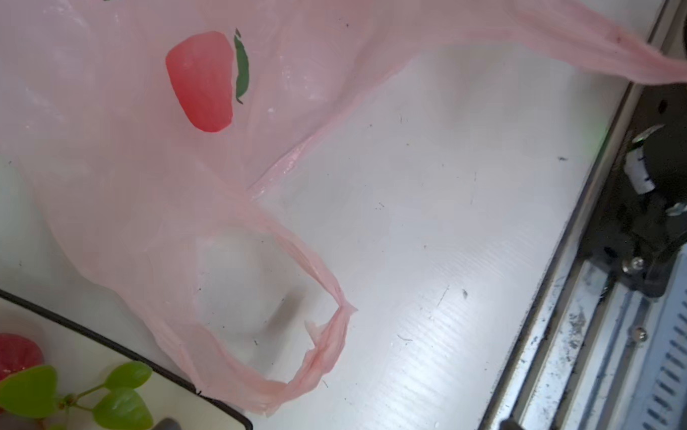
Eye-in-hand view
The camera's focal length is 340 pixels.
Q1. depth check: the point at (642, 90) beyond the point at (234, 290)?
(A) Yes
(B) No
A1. (A)

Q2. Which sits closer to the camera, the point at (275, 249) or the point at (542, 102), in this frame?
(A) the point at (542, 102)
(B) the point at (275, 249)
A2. (B)

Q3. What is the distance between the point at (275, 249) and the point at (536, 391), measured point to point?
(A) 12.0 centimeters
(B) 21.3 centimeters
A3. (B)

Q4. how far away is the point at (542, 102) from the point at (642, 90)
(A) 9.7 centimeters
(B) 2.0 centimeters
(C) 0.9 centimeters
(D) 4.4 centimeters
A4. (A)

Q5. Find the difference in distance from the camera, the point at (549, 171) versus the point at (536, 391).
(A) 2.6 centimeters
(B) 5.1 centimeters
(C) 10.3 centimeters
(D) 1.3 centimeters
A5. (B)

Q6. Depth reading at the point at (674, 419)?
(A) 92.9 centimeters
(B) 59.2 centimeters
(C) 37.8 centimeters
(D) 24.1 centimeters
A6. (D)

